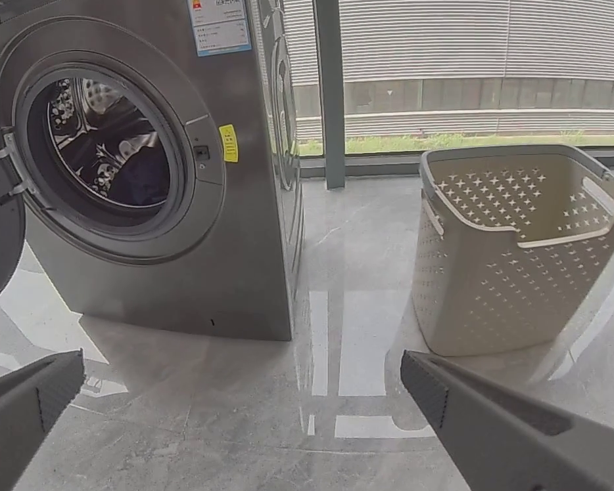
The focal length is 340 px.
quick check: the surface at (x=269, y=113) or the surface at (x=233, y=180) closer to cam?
surface at (x=269, y=113)
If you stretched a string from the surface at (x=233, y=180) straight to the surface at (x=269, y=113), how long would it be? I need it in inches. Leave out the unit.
4.5
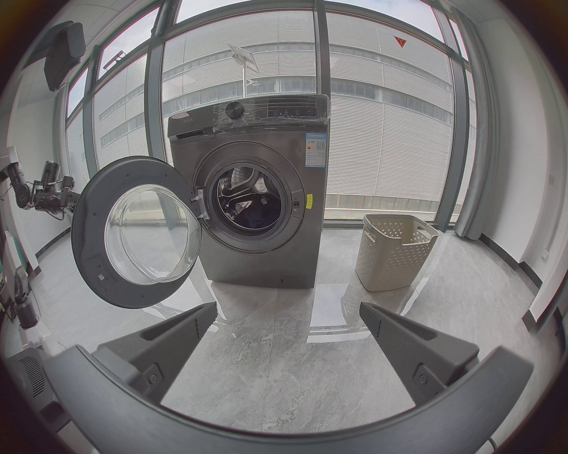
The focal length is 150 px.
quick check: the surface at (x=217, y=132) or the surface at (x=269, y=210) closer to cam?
surface at (x=217, y=132)
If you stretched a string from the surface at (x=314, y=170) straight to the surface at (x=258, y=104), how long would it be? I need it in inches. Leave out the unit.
11.1
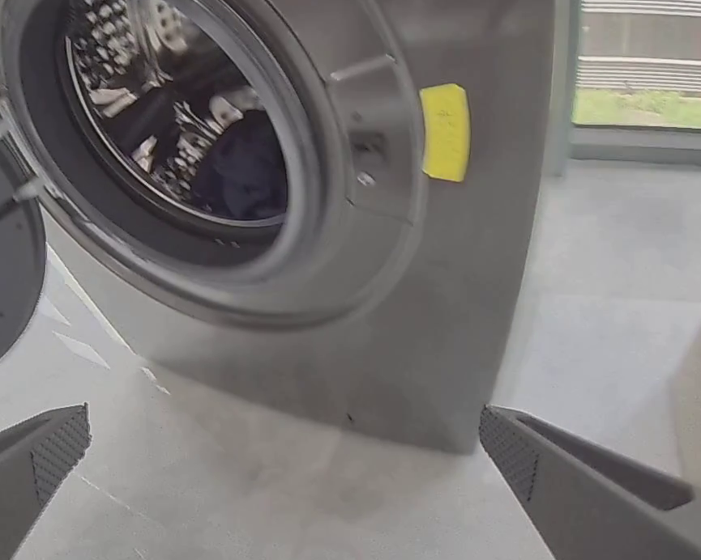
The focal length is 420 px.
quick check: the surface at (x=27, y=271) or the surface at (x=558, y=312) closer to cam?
surface at (x=27, y=271)
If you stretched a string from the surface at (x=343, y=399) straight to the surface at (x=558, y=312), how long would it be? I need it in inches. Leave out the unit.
15.8
